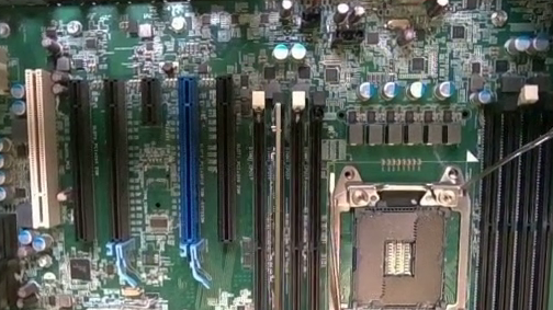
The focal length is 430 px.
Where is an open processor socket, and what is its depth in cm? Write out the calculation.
Position in the image: (399, 252)
Opposite edges: (334, 249), (468, 250)
Size in the image = sqrt((468 - 334)**2 + (250 - 249)**2) = 134 px
Real size ~ 7.4 cm
Depth = focal length * real size / size in the image = 430 * 7.4 / 134 = 23.7 cm
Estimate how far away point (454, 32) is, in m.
0.228
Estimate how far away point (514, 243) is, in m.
0.236
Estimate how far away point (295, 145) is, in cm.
23.4
